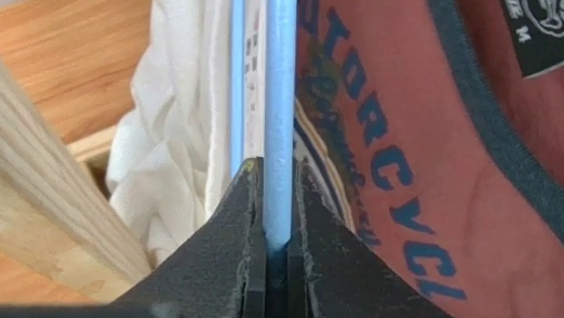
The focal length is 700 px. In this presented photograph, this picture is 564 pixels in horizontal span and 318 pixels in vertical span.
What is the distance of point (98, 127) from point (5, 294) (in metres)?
0.14

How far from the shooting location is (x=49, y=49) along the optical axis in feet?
1.88

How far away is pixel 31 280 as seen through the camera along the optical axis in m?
0.53

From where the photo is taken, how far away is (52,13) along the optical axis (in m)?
0.58

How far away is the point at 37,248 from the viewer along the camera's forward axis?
0.587 feet

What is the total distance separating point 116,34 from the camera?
582 mm

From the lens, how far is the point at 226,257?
0.305ft

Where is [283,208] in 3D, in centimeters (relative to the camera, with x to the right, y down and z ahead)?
(0.0, 0.8, 11.2)

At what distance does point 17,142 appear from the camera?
148 mm

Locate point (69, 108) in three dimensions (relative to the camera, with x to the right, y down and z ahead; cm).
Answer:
(-17.1, -4.1, 56.2)

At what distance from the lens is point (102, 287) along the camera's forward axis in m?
0.26

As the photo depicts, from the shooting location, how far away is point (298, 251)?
9.6cm

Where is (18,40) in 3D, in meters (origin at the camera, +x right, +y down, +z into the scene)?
(-0.219, -0.099, 0.575)
